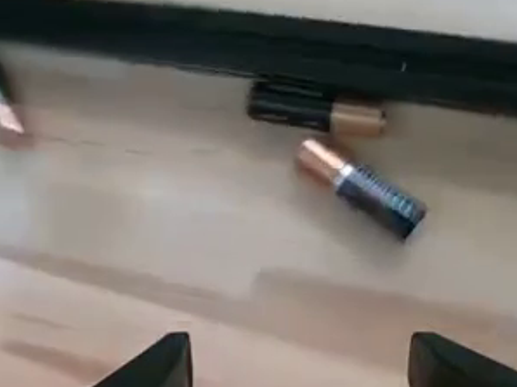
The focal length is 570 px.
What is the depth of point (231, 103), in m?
0.22
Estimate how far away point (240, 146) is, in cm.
21.8
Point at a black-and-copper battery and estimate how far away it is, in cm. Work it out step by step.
Position in the image: (372, 195)
Edges: (302, 145), (417, 224)
Span in the image = √((417 - 302)² + (224 - 145)²) = 140 px
Physical span ≈ 4.9 cm
Distance from the camera = focal length · physical span / span in the image = 570 · 4.9 / 140 = 19.9 cm
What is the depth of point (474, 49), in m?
0.18
